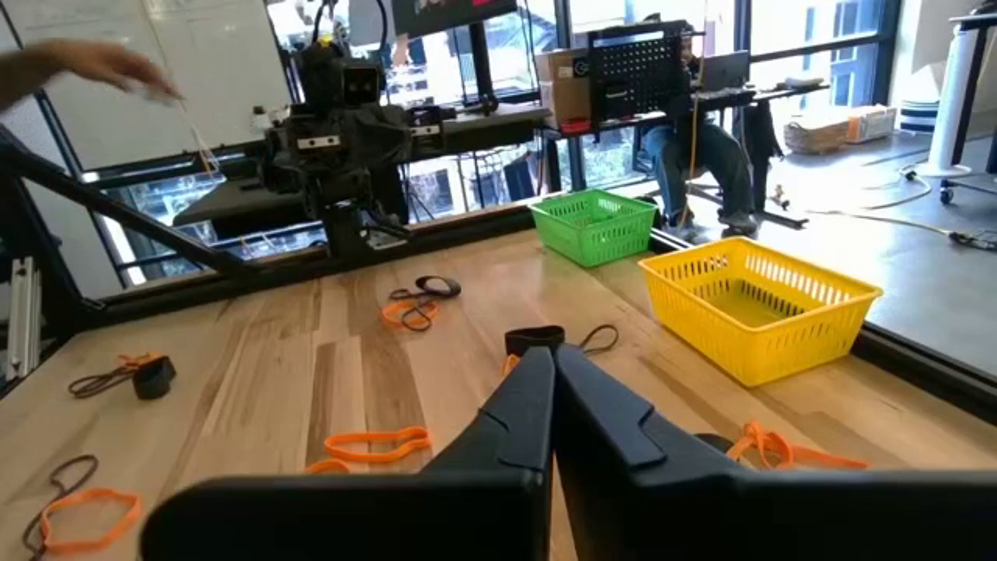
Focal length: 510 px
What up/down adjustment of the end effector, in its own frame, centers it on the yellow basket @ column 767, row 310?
down 0.128m

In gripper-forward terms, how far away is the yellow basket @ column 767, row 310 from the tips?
about 0.317m

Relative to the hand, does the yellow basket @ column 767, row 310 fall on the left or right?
right

